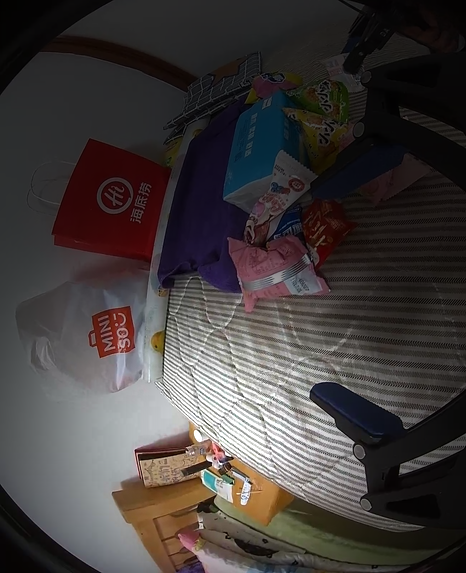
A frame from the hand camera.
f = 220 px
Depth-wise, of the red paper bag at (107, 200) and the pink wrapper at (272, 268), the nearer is the pink wrapper.
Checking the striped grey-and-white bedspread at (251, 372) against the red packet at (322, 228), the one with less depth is the red packet.
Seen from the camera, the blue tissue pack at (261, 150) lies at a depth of 19 centimetres.
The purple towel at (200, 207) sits 38 centimetres from the camera.
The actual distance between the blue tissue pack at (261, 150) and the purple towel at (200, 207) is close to 21 centimetres.
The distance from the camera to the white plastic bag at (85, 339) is 31 centimetres.
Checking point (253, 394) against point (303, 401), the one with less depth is point (303, 401).
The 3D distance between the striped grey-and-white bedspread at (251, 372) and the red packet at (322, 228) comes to 17 centimetres.
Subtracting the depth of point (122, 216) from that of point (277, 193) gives -22 centimetres.
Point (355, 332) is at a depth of 16 centimetres.
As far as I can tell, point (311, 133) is 17 centimetres from the camera.
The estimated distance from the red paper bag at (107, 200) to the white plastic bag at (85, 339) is 28 centimetres.
